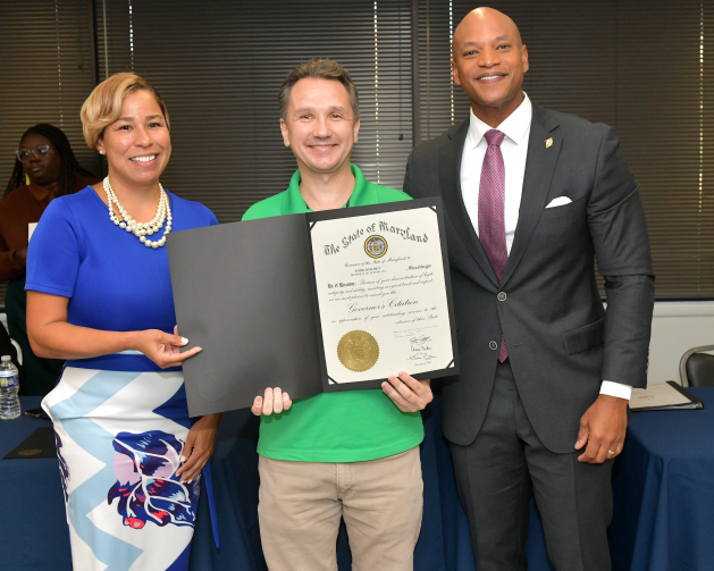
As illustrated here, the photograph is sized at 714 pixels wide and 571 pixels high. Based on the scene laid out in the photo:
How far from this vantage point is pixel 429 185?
1.75 m

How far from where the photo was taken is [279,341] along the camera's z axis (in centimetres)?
146

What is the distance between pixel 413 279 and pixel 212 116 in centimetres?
325

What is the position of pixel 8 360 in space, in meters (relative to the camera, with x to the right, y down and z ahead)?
(-1.32, 0.28, 2.45)

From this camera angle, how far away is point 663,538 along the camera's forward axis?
1.79 metres

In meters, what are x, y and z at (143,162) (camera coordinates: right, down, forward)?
(-0.50, -0.29, 1.54)

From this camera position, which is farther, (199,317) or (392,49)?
(392,49)

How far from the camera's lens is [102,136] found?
1565 millimetres

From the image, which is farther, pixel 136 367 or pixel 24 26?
pixel 24 26

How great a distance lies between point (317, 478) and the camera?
1.50 metres

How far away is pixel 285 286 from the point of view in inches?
57.3

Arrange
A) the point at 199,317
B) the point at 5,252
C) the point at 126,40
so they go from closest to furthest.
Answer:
1. the point at 199,317
2. the point at 5,252
3. the point at 126,40

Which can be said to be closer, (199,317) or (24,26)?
(199,317)

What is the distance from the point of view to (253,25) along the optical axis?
4.28m

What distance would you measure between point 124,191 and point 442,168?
0.80 m

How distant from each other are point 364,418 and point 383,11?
11.5 ft

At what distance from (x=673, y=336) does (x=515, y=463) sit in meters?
3.02

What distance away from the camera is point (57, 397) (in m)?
1.52

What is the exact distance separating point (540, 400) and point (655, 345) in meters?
3.00

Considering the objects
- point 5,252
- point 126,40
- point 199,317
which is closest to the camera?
point 199,317

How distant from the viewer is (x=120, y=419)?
151 cm

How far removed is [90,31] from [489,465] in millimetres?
3959

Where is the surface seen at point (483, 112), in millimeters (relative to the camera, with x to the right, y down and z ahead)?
(325, -445, 1704)
